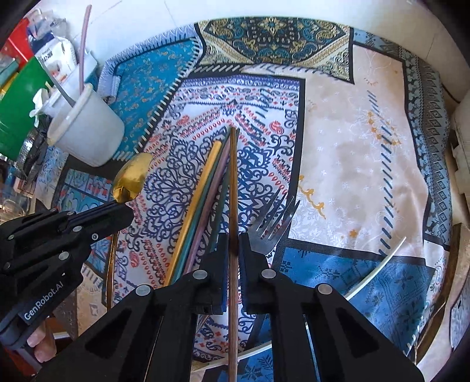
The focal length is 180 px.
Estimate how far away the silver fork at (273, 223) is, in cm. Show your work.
Physical size: about 2.5 cm
Edge pixels: (259, 214), (285, 231)
Size in the image = sqrt((285 - 259)^2 + (231 - 214)^2) = 31 px
Distance from the camera = focal length * physical size / size in the image = 180 * 2.5 / 31 = 14.5 cm
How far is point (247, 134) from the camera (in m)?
0.17
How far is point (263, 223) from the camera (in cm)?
14.0
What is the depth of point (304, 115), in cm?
16.5
